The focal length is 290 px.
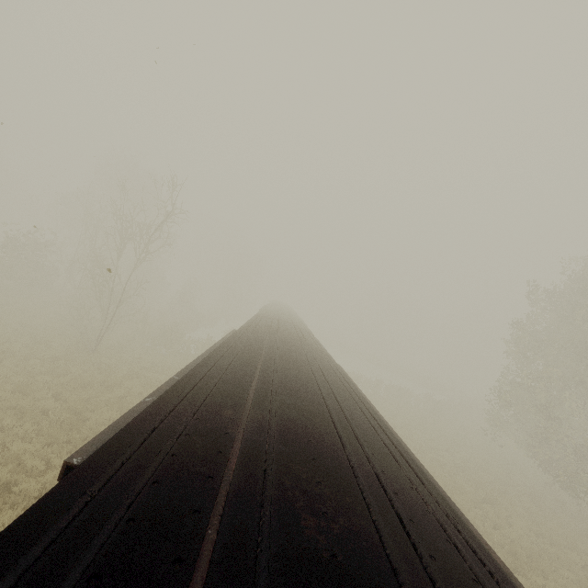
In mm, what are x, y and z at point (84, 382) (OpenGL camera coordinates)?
(-9456, -3993, -13242)

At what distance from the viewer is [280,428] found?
3.13 meters

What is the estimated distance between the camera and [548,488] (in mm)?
20203

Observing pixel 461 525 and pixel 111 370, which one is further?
pixel 111 370

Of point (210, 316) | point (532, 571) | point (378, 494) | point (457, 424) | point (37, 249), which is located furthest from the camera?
point (210, 316)

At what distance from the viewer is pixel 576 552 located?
1250cm

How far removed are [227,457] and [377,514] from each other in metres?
1.23

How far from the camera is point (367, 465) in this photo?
3.05m

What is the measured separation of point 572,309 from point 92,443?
23712 mm

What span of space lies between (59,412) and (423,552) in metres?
13.1

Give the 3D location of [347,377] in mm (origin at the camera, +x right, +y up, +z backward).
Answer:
(1475, -2282, -8070)

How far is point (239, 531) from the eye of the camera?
171cm

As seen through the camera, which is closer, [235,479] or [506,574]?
[235,479]

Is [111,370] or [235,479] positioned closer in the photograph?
[235,479]

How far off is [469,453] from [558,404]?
6914 mm

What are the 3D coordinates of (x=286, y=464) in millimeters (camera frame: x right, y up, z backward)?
(-66, -1447, -2496)

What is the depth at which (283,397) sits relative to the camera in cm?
409

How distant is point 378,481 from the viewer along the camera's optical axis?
282cm

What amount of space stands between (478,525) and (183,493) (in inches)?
633

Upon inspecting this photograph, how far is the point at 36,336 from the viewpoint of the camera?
52.2ft

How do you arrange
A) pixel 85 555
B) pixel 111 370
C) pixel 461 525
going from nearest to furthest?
pixel 85 555
pixel 461 525
pixel 111 370
